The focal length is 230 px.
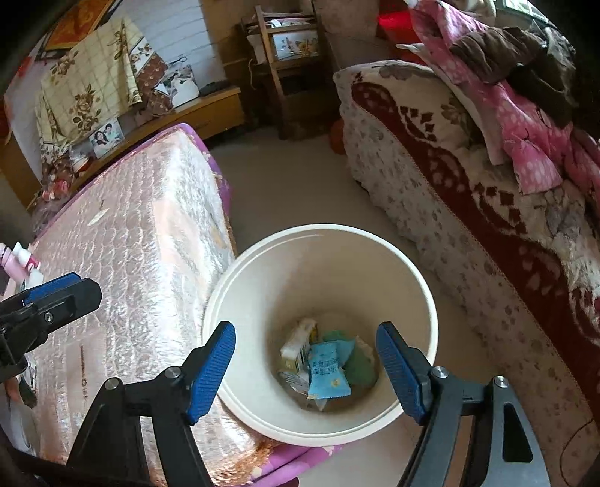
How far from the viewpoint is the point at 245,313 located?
329 mm

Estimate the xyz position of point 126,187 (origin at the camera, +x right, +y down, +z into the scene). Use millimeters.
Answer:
(-365, -164, 359)

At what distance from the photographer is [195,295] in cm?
24.1

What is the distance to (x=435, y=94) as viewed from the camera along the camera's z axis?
0.336 metres

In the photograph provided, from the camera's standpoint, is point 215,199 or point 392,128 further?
point 215,199

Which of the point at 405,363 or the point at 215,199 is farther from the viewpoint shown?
the point at 215,199

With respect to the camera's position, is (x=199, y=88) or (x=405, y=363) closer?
(x=405, y=363)

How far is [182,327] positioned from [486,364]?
2.229ft

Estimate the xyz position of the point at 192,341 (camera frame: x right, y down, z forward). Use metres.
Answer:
(-0.104, 0.071, 0.193)

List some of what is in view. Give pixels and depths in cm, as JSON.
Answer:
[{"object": "round cream plastic bin", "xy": [420, 292], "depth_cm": 23.5}, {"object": "white medicine box", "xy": [300, 339], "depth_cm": 39.2}, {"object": "light blue snack packet", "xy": [329, 369], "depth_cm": 36.0}]

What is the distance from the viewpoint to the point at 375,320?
382mm

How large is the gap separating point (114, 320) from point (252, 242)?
2.226ft

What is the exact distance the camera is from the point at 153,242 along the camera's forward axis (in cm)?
22.6

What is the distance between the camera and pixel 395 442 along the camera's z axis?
15.67 inches

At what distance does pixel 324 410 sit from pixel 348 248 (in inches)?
10.97

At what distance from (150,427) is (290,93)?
4.595 feet

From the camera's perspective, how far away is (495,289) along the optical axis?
333 millimetres

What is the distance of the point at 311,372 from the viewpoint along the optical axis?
14.54 inches
